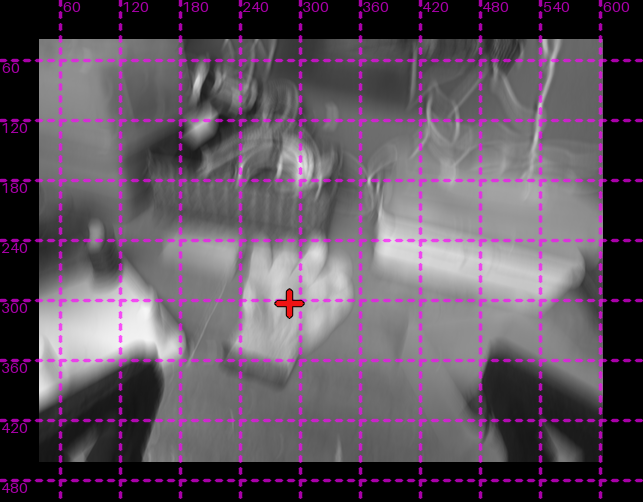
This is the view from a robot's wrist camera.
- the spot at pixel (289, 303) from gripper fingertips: 289mm
